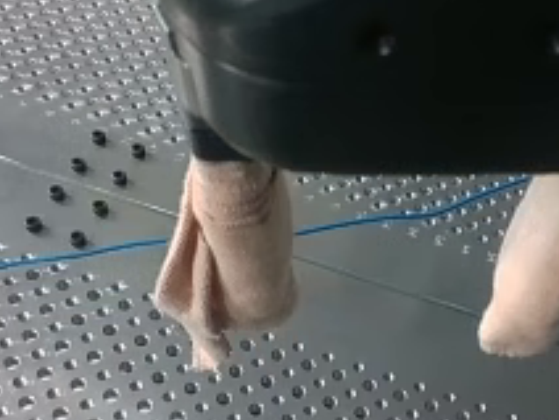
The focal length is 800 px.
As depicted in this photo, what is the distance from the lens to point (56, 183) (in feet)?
1.860

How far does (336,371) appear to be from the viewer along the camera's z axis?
0.491 m

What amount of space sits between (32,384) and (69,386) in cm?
2.0

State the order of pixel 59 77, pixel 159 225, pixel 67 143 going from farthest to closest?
pixel 59 77, pixel 67 143, pixel 159 225

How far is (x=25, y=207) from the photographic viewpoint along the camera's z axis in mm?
550

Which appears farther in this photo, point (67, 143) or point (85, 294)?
point (67, 143)

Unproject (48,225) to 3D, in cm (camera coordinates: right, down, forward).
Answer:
(-15.0, 1.1, 54.2)

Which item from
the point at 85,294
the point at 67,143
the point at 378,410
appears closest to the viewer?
the point at 378,410

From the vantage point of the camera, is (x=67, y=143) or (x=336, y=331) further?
(x=67, y=143)

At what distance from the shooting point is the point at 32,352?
1.574 feet

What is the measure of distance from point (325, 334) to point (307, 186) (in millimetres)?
129

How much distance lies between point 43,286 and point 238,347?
0.415 ft

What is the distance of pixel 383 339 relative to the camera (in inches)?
20.05

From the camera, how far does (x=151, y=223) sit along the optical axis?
554mm

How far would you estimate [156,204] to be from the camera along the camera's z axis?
22.27 inches

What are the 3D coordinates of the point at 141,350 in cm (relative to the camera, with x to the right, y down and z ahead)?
(-8.3, 8.4, 48.7)

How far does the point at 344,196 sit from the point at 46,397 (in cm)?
24.9

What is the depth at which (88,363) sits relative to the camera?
0.478 meters

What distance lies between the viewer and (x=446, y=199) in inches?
23.63

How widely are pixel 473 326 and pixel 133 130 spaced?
0.286m

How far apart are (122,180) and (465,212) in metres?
0.250

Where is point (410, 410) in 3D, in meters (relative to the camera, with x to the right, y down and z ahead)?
(0.079, 0.122, 0.477)
